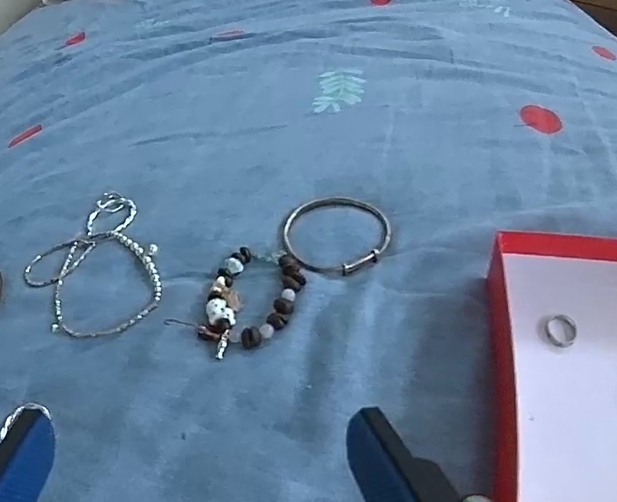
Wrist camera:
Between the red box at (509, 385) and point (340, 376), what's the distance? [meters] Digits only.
0.085
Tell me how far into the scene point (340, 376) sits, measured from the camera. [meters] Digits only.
0.230
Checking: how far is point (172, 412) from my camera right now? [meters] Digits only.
0.222
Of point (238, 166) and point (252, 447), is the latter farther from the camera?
No
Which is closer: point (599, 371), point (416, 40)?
point (599, 371)
